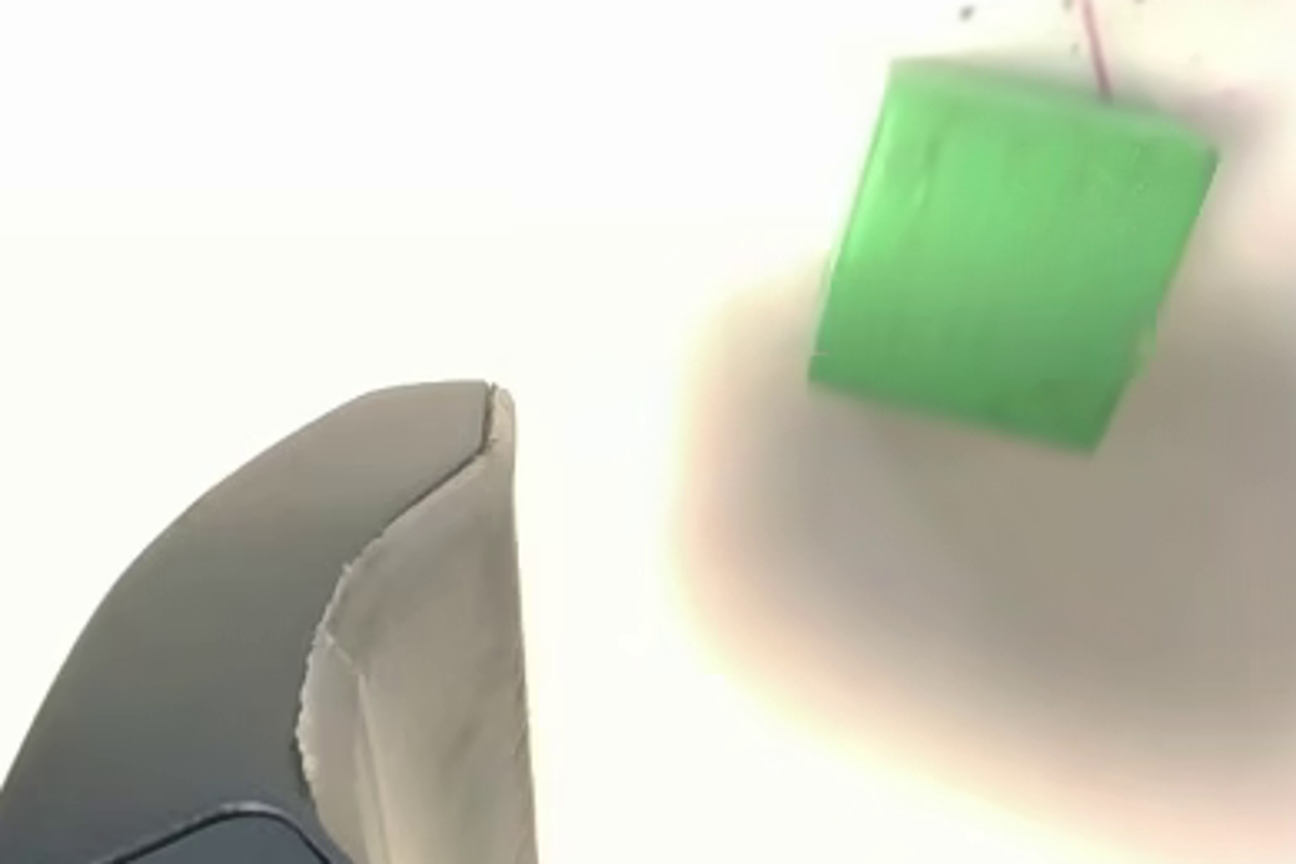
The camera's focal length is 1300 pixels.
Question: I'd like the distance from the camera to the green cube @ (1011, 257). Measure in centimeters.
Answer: 16.2 centimeters

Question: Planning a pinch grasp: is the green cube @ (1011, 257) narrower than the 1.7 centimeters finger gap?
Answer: Nope

